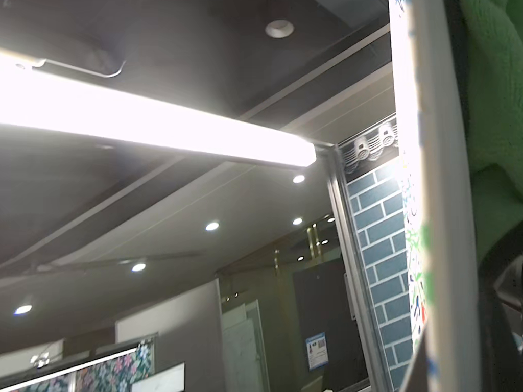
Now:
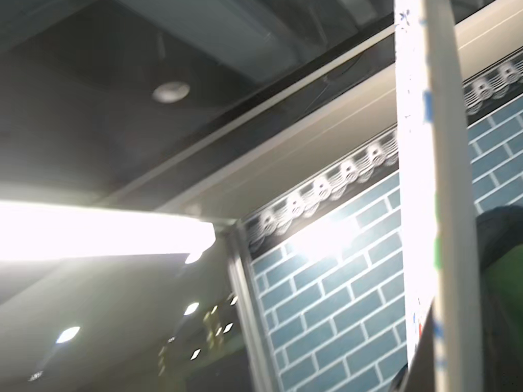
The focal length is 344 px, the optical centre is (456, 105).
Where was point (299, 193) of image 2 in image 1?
[389, 124]
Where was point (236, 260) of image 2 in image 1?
[334, 180]
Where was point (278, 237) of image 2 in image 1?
[370, 163]
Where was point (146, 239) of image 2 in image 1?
[261, 148]
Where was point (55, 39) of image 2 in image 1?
out of view
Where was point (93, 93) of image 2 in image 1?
[221, 30]
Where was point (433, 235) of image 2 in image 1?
moved
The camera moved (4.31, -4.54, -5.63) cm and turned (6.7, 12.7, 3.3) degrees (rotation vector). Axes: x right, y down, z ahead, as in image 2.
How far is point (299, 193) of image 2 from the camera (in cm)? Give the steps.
Same point in image 1: (389, 124)
Lens distortion: small, but non-square pixels can throw off triangulation
Depth by eye ≈ 83.1 cm
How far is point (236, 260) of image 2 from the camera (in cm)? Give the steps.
Same point in image 1: (334, 180)
Lens distortion: small, but non-square pixels can throw off triangulation
Depth by eye ≈ 79.6 cm
